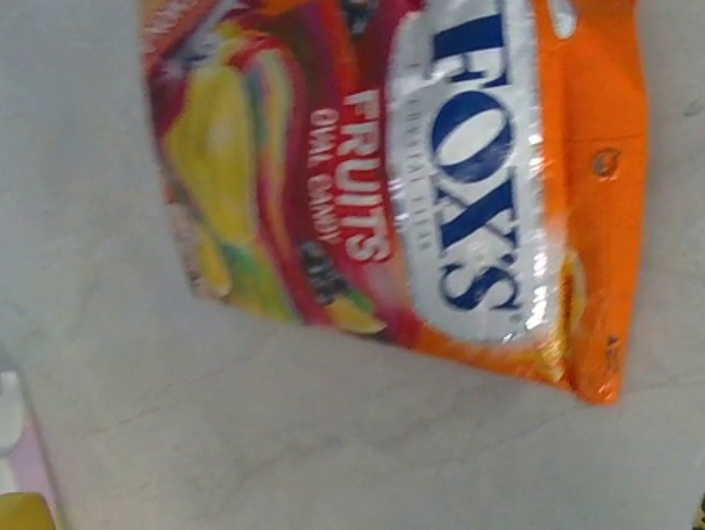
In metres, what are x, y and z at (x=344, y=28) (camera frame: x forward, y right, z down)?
(0.160, -0.002, -0.058)

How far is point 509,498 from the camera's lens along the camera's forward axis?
0.631 ft

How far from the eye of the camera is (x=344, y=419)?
223 millimetres

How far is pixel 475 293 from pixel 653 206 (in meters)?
0.051

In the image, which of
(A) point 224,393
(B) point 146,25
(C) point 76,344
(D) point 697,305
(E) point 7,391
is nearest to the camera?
(D) point 697,305

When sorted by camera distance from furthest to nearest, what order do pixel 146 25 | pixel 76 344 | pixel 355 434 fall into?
pixel 76 344, pixel 355 434, pixel 146 25

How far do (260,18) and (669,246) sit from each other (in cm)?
12.1

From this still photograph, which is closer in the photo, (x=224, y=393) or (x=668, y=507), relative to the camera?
(x=668, y=507)

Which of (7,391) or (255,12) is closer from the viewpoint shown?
(255,12)

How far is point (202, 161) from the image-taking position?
0.179 m

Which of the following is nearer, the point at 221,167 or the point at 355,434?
the point at 221,167

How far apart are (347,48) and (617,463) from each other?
0.433ft

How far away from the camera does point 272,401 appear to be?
0.785ft

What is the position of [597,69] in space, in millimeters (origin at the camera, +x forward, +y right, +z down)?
(143, 55, -44)

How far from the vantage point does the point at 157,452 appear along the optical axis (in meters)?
0.277

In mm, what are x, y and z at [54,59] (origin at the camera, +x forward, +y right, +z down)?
(287, -132, -91)

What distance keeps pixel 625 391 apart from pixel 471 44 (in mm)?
100

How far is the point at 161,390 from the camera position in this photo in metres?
0.272

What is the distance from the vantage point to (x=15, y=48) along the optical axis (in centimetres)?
30.2

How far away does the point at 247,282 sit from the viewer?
0.203 m

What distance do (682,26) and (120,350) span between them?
0.243 metres

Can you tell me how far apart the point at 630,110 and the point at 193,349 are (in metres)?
0.184

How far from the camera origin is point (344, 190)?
0.530ft
